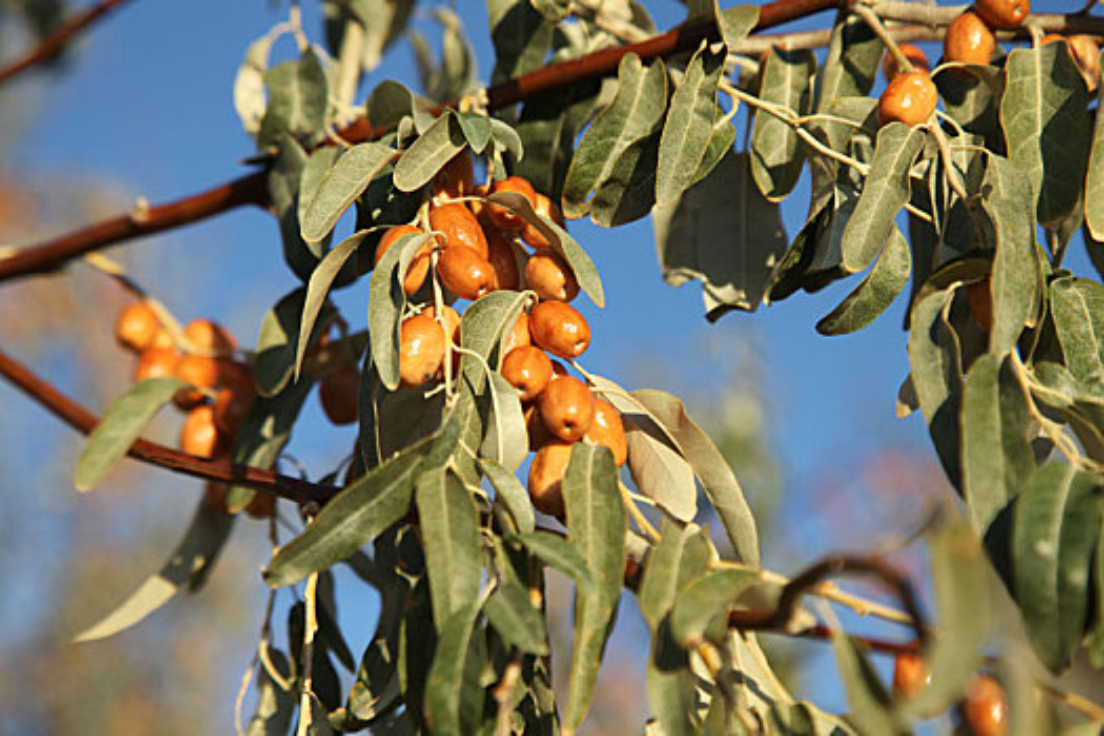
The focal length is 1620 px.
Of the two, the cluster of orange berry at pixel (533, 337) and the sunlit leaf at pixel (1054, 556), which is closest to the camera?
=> The sunlit leaf
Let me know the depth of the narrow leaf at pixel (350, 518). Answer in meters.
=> Approx. 0.263 meters
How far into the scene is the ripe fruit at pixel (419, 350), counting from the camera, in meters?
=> Approx. 0.286 meters
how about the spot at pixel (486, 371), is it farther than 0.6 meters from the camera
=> No
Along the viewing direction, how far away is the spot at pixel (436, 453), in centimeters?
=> Approx. 26.4 centimeters
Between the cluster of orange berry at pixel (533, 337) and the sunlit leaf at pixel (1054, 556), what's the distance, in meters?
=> Approx. 0.104 meters
